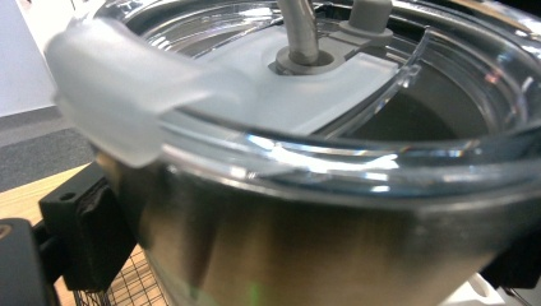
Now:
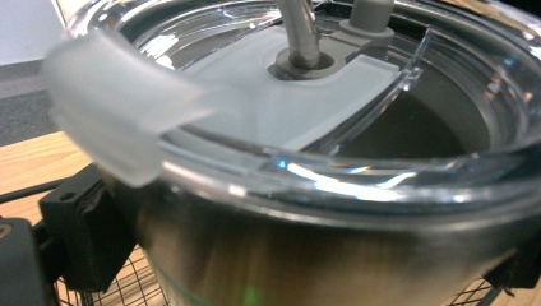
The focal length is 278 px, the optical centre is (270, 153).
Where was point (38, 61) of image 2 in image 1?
[30, 112]
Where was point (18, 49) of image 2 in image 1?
[11, 102]
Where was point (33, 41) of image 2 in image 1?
[26, 94]
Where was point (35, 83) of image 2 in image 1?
[25, 132]
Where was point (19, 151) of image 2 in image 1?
[40, 187]
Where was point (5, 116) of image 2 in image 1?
out of view
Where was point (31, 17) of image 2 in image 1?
[25, 73]
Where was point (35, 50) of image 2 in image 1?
[26, 102]
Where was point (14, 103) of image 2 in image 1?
[5, 153]
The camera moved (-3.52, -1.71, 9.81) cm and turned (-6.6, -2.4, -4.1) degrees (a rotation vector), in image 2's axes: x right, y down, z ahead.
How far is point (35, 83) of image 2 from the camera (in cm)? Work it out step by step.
Match in image 1: (25, 132)
Lens distortion: small
With the camera's turn undone = (25, 132) rotated by (6.6, 2.4, 4.1) degrees = (44, 84)
Parallax in x = 44 − 35 = 9 px, too small to triangulate
Depth by eye ≈ 131.0 cm
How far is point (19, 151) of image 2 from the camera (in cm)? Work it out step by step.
Match in image 1: (40, 187)
Lens distortion: small
With the camera's turn undone = (40, 187) rotated by (6.6, 2.4, 4.1) degrees = (59, 139)
Parallax in x = 59 − 19 = 40 px
Pixels from centre = 59 − 270 = -211 px
Depth = (focal length × move right − pixels from centre × move ahead) ÷ parallax = (278 × (-3.52) − (-211) × 9.81) ÷ 40 = (-978.56 − (-2069.91)) ÷ 40 = 1091.35 ÷ 40 = 27.3 cm
